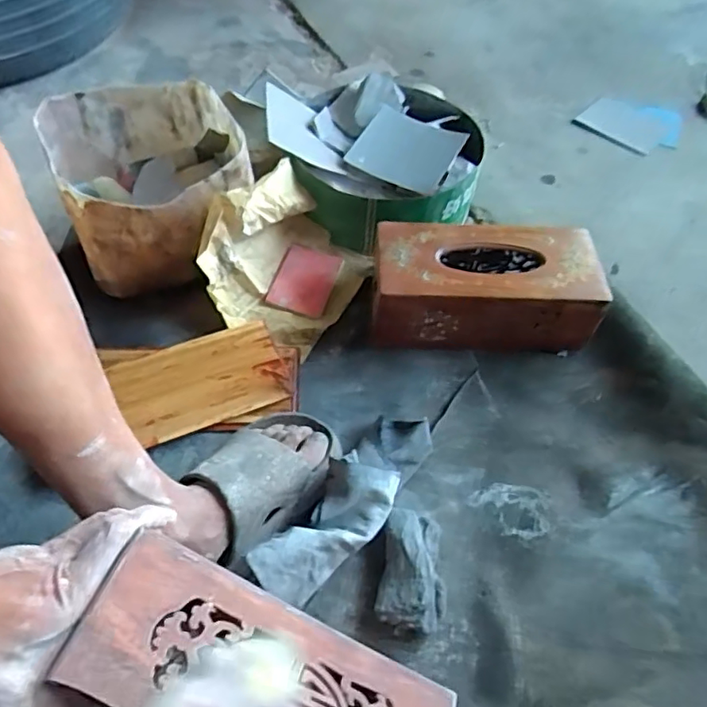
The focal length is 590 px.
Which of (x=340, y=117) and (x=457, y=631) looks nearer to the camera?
(x=457, y=631)

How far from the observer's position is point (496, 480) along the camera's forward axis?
0.625 metres

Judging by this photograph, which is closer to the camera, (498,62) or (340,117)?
(340,117)

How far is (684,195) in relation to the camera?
2.830 ft

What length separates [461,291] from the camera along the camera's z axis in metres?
0.651

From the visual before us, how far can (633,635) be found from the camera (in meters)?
0.537

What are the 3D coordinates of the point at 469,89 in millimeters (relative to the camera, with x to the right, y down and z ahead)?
(209, -473, 1057)

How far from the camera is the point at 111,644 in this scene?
1.098 feet

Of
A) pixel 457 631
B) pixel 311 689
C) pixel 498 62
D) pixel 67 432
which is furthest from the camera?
pixel 498 62

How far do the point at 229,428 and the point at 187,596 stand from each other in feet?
0.978

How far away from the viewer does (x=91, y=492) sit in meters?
0.466

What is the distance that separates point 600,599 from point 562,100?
2.685 feet

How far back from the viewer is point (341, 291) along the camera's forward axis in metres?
0.753

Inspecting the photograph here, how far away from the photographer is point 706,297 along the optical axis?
2.551ft

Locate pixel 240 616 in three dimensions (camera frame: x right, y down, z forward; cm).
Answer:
(-7.2, 16.8, 37.7)

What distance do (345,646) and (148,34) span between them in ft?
3.722

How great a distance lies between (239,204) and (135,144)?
0.737 ft

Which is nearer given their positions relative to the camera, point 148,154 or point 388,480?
point 388,480

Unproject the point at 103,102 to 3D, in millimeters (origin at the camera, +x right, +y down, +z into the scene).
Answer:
(-303, -305, 717)

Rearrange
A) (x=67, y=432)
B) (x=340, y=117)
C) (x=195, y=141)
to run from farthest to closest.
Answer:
(x=340, y=117)
(x=195, y=141)
(x=67, y=432)

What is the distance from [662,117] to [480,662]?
35.66 inches

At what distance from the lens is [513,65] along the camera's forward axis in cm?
108.7

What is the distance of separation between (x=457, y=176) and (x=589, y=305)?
0.236 metres
